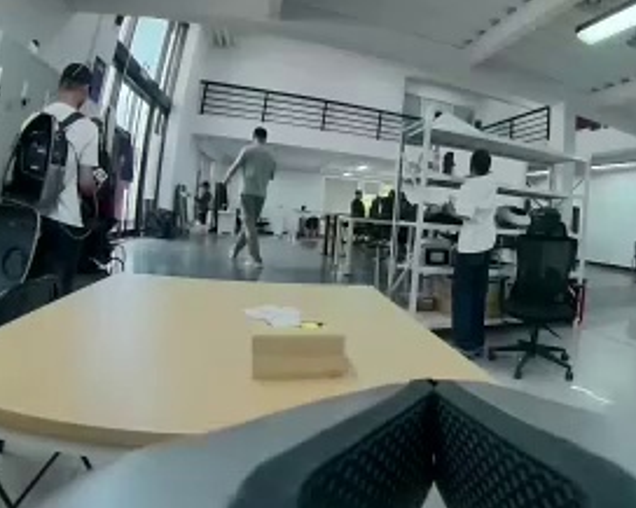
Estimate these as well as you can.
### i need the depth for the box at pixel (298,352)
About 62.5 cm.

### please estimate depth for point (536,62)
It's about 270.3 cm away.

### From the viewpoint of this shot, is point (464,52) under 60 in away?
no

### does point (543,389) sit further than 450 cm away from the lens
no

